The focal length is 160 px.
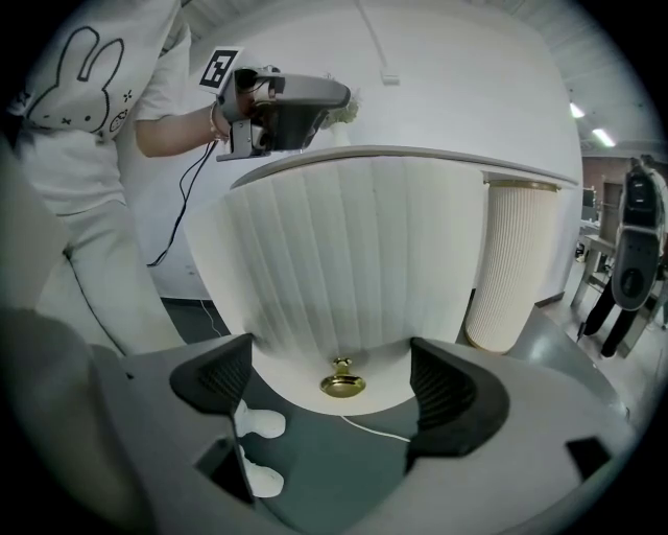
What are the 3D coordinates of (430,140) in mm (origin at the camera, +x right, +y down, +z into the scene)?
(506, -644, 624)

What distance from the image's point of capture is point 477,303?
1.786 feet

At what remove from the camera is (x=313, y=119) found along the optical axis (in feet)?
0.522

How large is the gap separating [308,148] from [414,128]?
0.571m

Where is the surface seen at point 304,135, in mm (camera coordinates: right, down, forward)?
(-39, -172, 175)

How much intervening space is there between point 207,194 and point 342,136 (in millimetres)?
867

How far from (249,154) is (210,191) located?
3.032 feet

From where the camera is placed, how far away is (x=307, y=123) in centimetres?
16.1

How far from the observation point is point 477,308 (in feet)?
1.785

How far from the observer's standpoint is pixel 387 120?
2.033 feet

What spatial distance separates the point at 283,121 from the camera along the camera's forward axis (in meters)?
0.158

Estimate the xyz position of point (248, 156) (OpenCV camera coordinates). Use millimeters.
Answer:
(-109, -138, 166)

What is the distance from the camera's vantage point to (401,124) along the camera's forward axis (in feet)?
2.028

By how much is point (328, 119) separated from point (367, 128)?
0.344m

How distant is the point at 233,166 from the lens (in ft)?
2.290

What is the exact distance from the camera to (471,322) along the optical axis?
1.910ft
